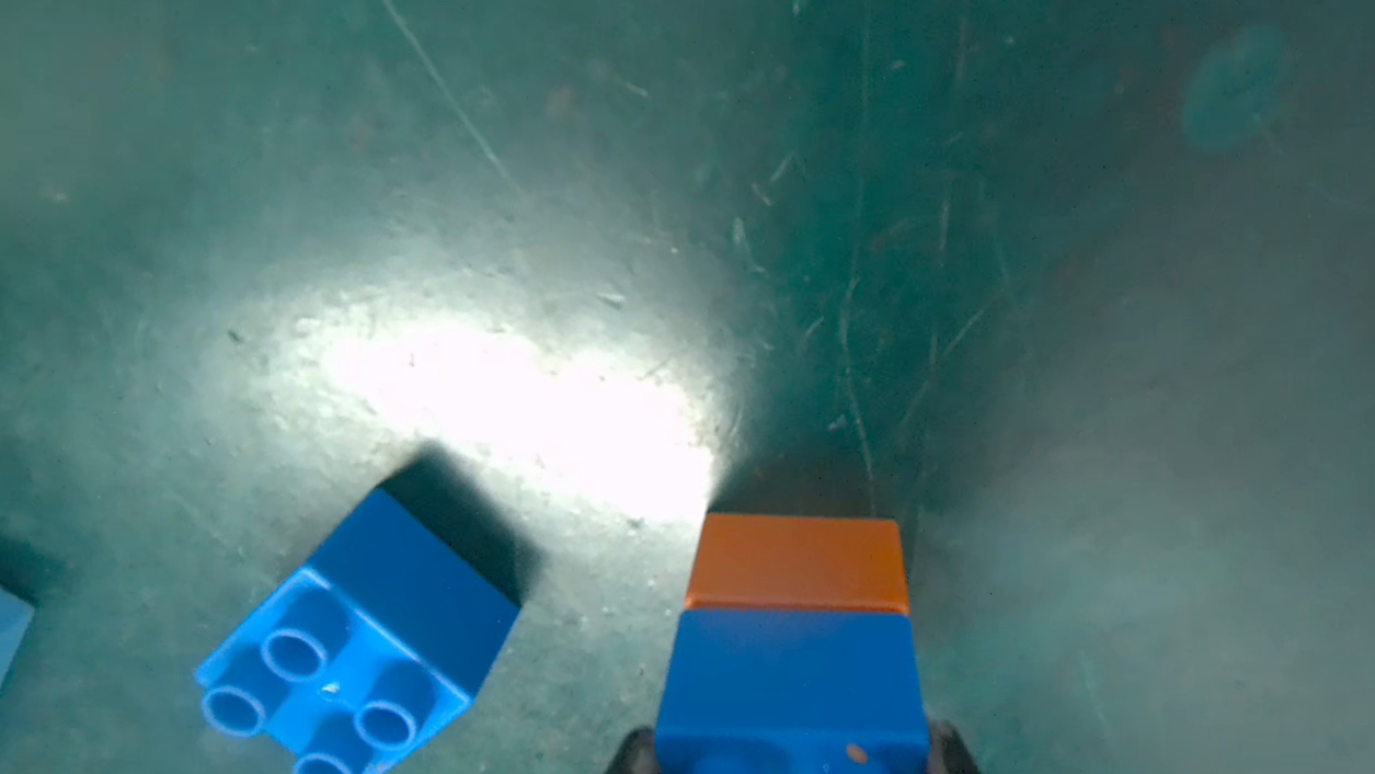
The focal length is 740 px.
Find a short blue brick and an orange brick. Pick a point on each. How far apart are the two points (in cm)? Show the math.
Short blue brick: at (790, 689), depth ≈ 8.9 cm
Orange brick: at (795, 561), depth ≈ 11.0 cm
Difference in the image plane ≈ 0.9 cm
Depth difference = 11.0 - 8.9 = 2.1 cm
Distance = sqrt(difference in the image plane^2 + depth difference^2) = sqrt(0.9^2 + 2.1^2) = 2.3 cm
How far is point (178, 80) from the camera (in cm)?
10.3
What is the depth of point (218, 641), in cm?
14.0
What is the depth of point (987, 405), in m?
0.113
